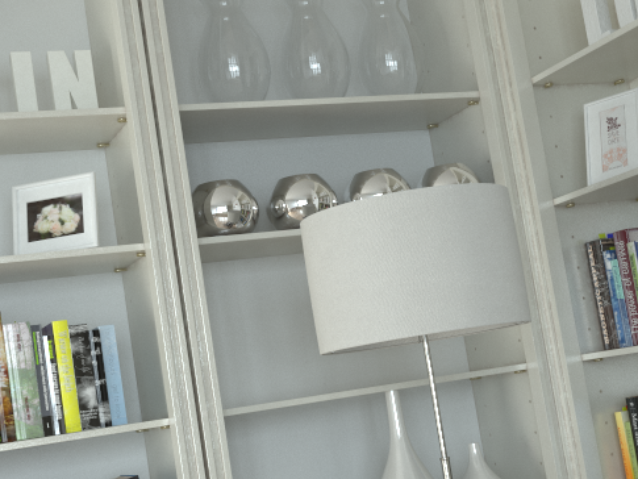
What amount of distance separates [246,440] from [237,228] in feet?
2.00

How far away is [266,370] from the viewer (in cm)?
311

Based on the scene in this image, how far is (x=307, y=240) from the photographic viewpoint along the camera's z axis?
2.31m

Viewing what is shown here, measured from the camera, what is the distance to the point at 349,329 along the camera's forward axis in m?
2.20

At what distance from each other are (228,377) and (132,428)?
496 millimetres

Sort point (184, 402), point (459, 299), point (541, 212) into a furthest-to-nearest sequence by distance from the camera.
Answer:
point (541, 212) → point (184, 402) → point (459, 299)

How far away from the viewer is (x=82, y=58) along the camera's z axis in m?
2.84

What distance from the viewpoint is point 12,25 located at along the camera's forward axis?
9.89ft

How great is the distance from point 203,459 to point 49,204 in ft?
2.28

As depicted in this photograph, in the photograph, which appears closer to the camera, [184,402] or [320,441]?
[184,402]

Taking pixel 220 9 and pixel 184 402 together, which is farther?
pixel 220 9

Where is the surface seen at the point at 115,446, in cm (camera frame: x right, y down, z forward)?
(-51, 52, 292)

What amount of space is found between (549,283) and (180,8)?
48.8 inches

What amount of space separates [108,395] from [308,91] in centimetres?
99

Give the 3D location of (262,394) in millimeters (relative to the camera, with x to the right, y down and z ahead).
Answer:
(-151, 412, 3096)

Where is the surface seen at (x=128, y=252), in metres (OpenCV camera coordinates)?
(-0.44, 0.03, 2.69)

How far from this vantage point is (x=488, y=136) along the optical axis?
3.12m

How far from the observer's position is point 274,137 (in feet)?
10.6

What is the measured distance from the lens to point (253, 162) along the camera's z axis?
3209 mm

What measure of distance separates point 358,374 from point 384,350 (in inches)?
4.2

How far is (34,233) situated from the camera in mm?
2707

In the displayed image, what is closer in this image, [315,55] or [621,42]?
[621,42]

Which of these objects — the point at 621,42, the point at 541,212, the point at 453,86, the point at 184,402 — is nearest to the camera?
the point at 184,402
